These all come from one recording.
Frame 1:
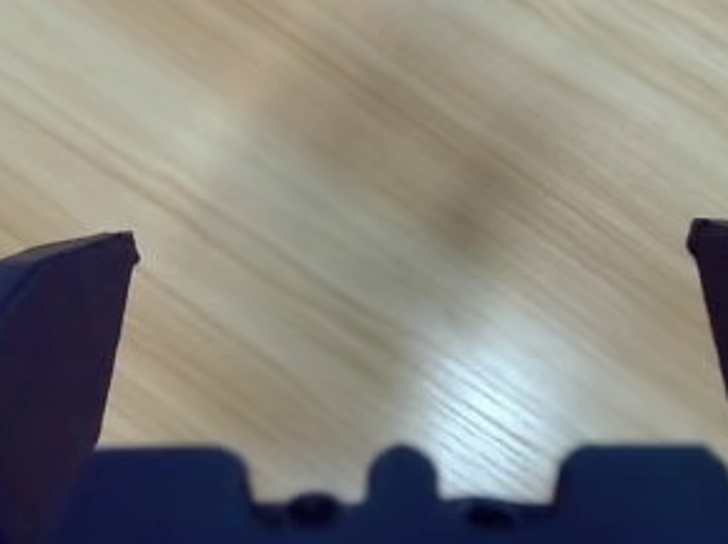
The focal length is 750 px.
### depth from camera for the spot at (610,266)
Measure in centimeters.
29.4

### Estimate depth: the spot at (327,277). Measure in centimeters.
29.9

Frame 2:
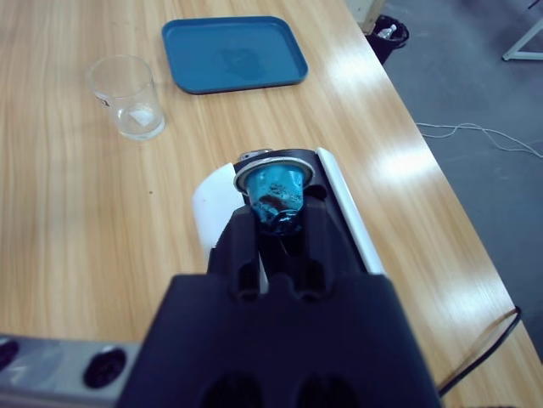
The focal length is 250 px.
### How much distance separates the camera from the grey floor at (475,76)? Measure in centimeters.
181.5

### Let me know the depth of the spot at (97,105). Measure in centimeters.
37.1

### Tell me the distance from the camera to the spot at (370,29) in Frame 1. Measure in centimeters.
30.1

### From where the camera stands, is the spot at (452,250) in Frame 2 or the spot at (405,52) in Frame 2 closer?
spot at (452,250) in Frame 2

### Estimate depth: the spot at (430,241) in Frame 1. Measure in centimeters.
29.8

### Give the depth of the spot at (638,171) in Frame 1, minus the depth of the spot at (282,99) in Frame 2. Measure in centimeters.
-13.9

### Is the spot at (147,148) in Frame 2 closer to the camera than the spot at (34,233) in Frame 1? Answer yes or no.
no

